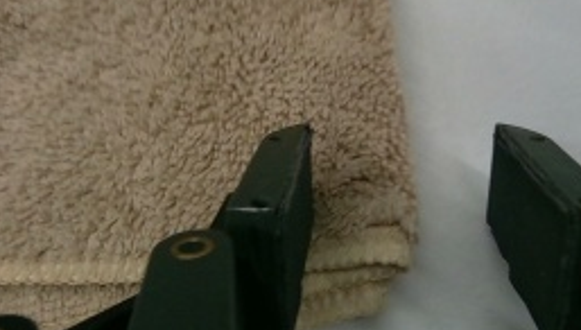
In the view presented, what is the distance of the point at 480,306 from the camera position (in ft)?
0.345

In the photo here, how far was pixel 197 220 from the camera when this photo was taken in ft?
0.350

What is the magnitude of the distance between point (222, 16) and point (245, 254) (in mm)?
84

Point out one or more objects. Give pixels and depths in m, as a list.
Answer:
- towel [143,87]: 0.133 m

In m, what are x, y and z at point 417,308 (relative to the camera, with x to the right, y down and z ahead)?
(0.028, 0.032, 0.108)

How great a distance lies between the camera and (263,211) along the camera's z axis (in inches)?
2.77

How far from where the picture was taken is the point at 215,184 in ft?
0.366

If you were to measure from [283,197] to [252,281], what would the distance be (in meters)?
0.013

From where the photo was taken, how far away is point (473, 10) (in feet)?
0.445

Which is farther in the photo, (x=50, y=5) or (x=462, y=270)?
(x=50, y=5)

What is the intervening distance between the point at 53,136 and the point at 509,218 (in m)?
0.110

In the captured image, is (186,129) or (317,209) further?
(186,129)

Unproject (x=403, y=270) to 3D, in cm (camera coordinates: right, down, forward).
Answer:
(2.4, 2.2, 10.3)

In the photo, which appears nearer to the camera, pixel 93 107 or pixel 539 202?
pixel 539 202

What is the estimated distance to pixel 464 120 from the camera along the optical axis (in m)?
0.123

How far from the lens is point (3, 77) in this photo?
144 millimetres

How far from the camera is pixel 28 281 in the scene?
4.28 inches
